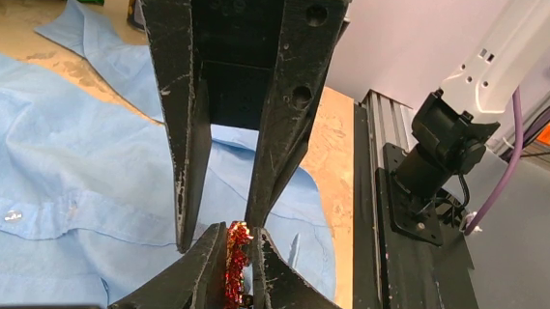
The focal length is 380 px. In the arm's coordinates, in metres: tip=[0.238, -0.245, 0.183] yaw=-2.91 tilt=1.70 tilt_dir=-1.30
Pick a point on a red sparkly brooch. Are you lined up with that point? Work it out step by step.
Red sparkly brooch: at (236, 299)
Where the gripper would land if lowered straight down: (239, 234)
Gap right in the picture ≈ 0.000 m
Gap up in the picture ≈ -0.028 m
Picture right, in the arm's axes = (cos(yaw), sin(yaw)) = (cos(-2.91), sin(-2.91)) = (-0.973, -0.230)
Picture up, in the arm's axes = (-sin(yaw), cos(yaw)) = (0.230, -0.973)
Move = gap right × picture right + gap up × picture up = 0.000 × (-0.973, -0.230) + (-0.028) × (0.230, -0.973) = (-0.006, 0.027) m
New position = tip + move = (0.238, -0.245) + (-0.006, 0.027) = (0.232, -0.218) m
Length of the move = √((-0.006)² + 0.027²) = 0.028 m
Lined up (within 0.02 m)? 0.028 ≥ 0.02, so no
